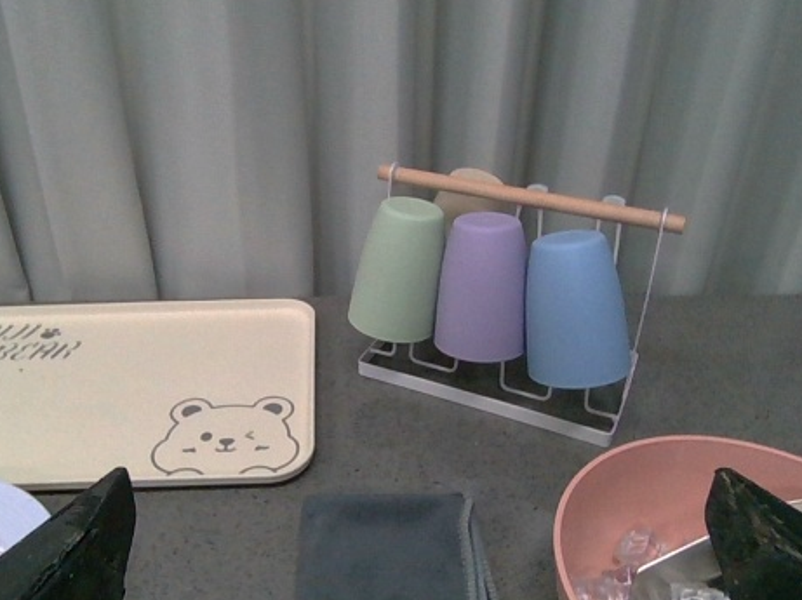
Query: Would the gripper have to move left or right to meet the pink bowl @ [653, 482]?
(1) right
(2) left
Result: (1) right
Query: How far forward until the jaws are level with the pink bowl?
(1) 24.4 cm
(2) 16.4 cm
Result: (1) 24.4 cm
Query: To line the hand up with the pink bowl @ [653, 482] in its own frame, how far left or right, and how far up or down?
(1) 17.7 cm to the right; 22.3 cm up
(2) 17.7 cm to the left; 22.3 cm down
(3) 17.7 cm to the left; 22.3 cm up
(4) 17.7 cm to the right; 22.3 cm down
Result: (4) 17.7 cm to the right; 22.3 cm down
